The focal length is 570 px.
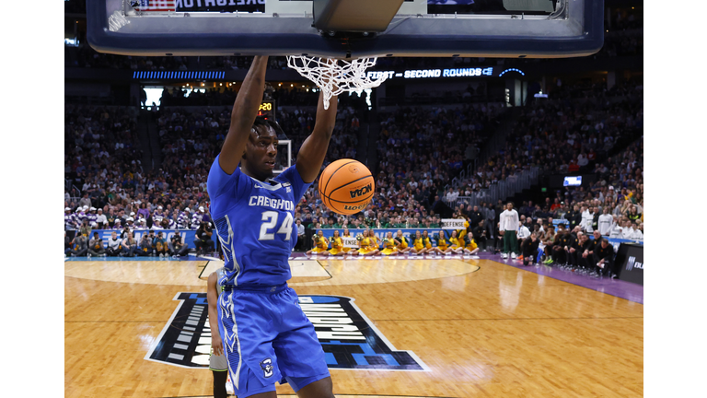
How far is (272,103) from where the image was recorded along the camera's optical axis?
1167cm

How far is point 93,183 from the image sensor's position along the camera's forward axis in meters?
22.5

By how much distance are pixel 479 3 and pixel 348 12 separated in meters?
0.77

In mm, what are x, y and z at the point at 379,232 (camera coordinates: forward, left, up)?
(17609, -814, -1042)

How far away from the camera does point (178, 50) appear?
2662 millimetres

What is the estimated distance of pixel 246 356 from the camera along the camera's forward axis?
2633 millimetres

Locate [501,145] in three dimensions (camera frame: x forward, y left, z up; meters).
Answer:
(26.00, -6.77, 2.47)

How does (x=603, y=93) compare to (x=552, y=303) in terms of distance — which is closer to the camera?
(x=552, y=303)

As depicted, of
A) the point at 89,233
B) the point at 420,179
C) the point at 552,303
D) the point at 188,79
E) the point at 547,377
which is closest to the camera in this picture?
the point at 547,377

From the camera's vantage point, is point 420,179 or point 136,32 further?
point 420,179

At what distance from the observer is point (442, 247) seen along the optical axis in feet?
56.4

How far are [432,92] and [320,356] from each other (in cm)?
2819

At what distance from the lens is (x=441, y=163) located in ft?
82.7

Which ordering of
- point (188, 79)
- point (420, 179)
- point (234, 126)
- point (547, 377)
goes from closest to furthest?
point (234, 126), point (547, 377), point (420, 179), point (188, 79)

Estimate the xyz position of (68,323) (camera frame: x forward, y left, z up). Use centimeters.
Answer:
(764, 383, -168)

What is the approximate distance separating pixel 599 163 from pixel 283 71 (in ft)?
50.1

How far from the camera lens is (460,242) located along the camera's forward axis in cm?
1720

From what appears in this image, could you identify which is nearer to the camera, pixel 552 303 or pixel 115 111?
pixel 552 303

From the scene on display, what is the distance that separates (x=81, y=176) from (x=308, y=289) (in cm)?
1687

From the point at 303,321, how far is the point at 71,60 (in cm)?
2895

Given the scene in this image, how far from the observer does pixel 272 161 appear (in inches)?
119

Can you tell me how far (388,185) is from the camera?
2409 centimetres

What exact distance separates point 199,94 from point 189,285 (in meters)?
19.2
